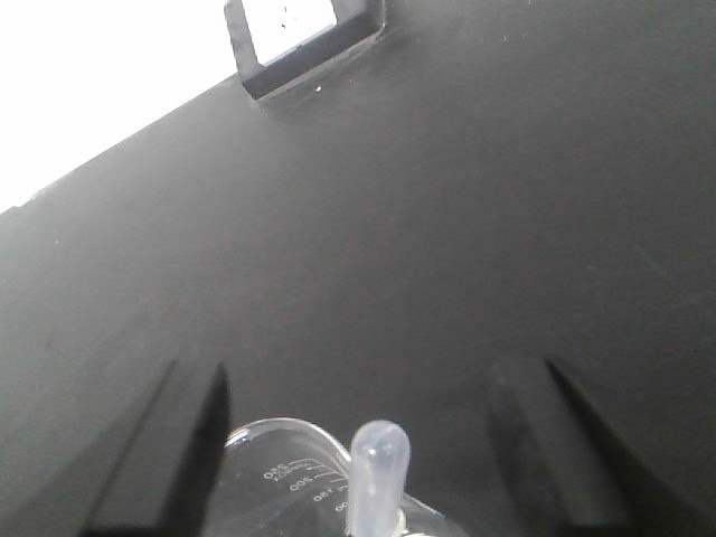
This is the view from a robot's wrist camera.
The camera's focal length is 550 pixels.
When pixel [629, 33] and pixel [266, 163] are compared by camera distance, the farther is pixel [266, 163].
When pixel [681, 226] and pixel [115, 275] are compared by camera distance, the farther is pixel [115, 275].
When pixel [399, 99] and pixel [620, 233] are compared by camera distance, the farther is pixel [399, 99].
